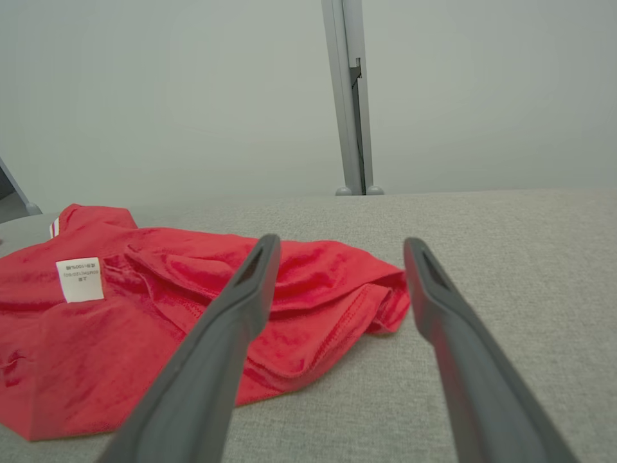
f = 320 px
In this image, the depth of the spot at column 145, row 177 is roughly 0.84 m.
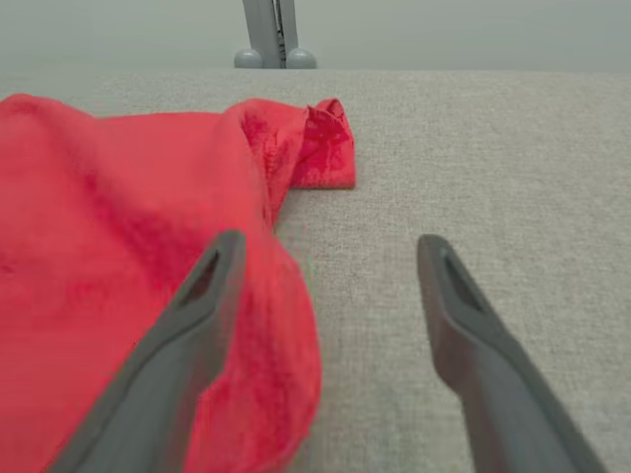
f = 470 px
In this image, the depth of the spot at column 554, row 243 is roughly 0.19 m.
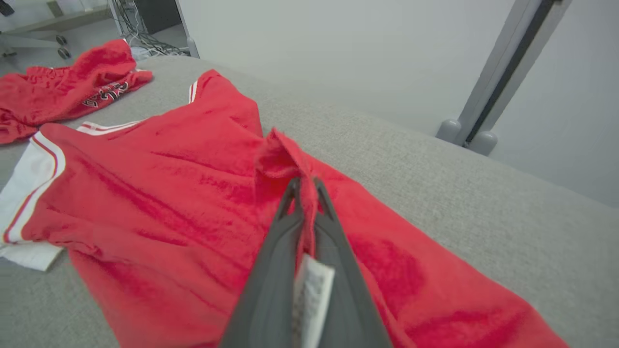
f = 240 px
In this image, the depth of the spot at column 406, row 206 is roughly 0.19 m.
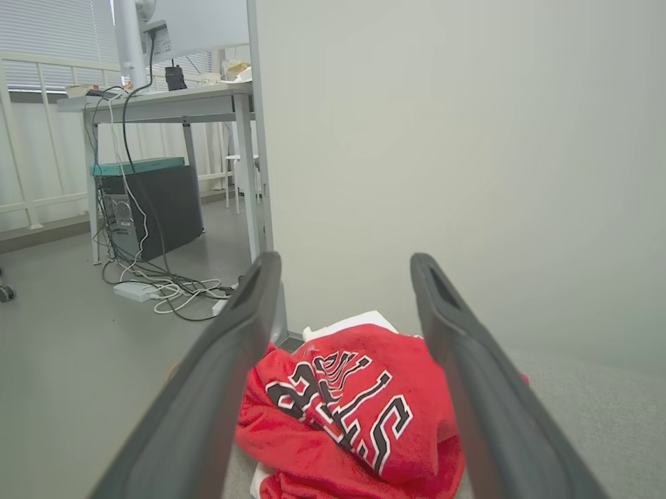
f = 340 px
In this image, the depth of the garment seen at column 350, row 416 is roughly 0.27 m.
